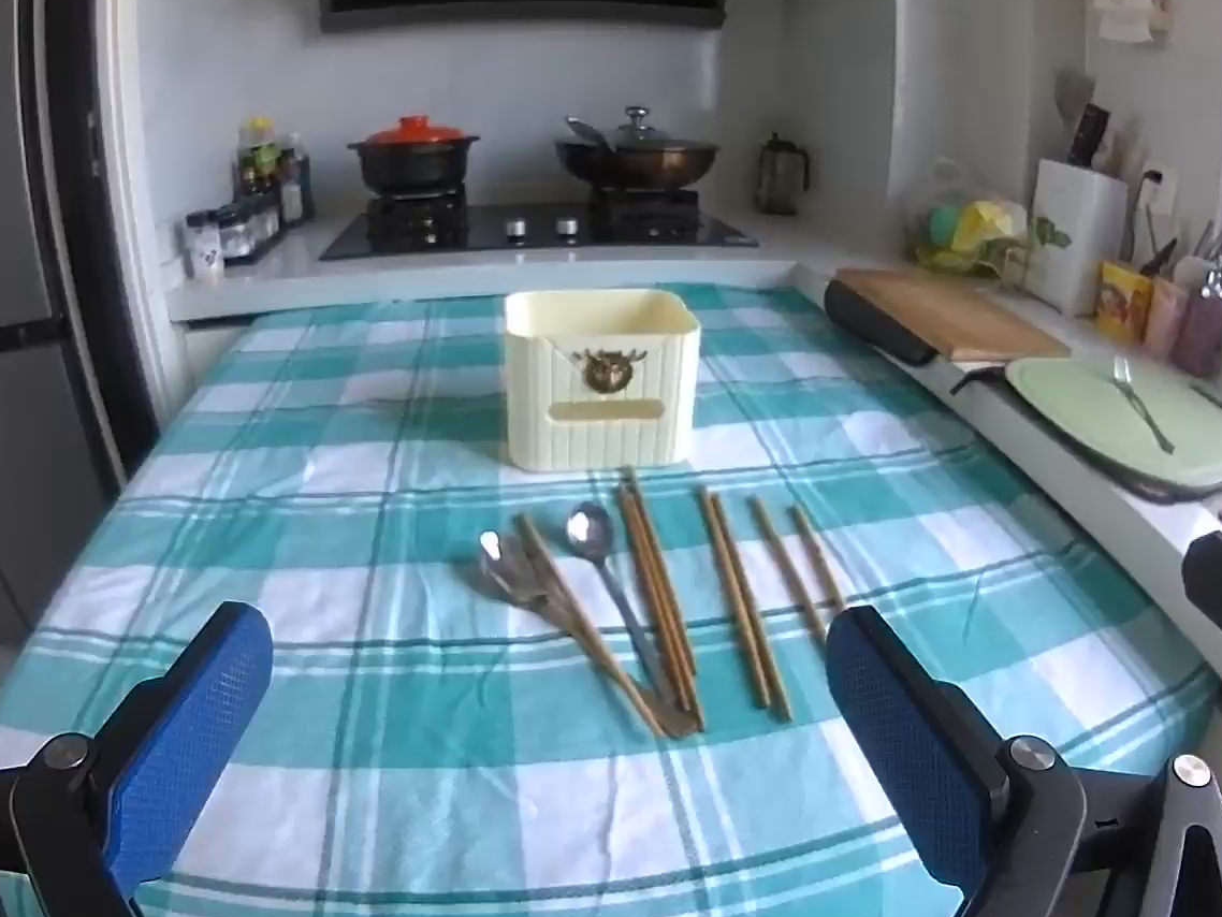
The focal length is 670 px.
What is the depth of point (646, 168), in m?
1.093
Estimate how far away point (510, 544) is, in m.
0.475
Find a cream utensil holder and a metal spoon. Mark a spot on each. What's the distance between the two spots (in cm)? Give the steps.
Cream utensil holder: at (600, 372), depth ≈ 52.5 cm
Metal spoon: at (588, 526), depth ≈ 47.2 cm
Gap across the image ≈ 11.5 cm
Depth gap = 52.5 - 47.2 = 5.3 cm
Straight-line distance = √(gap across the image² + depth gap²) = √(11.5² + 5.3²) = 12.7 cm
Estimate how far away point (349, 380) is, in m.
0.741
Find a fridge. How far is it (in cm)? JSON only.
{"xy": [15, 430], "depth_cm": 92.5}
